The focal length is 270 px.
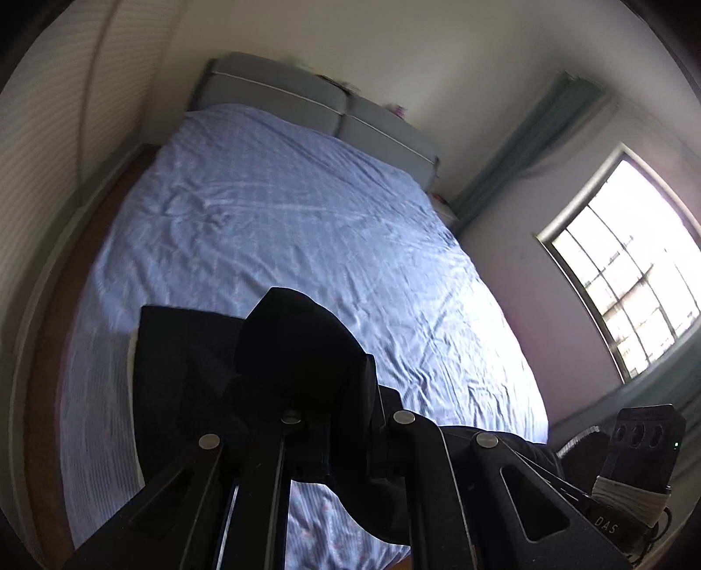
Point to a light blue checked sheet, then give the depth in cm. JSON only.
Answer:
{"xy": [285, 228], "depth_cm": 77.5}

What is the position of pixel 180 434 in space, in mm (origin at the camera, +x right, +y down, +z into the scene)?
(-220, 180, 272)

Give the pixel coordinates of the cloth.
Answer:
[302, 347]

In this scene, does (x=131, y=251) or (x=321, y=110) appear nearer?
(x=131, y=251)

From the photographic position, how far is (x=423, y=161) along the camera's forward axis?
1863mm

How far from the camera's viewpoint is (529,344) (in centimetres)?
177.1

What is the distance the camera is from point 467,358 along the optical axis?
0.865 metres

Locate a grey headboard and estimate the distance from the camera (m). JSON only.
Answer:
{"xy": [307, 105], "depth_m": 1.333}

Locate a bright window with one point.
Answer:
(627, 285)

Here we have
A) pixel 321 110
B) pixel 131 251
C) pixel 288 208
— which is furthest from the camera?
pixel 321 110

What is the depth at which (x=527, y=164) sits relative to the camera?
1.771 meters

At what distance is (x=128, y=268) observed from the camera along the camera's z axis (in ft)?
1.430

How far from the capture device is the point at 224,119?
3.344 ft

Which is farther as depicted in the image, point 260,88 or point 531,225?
point 531,225

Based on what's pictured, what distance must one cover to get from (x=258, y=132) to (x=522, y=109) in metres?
2.424

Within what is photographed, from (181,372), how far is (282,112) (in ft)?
5.058

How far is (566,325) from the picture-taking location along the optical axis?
1527mm

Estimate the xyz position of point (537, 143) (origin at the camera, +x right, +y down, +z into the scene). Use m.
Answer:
(1.665, -1.350, 1.615)

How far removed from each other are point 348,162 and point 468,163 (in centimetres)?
155.2

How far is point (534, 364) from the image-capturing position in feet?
5.589

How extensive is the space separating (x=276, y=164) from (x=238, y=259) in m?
0.617
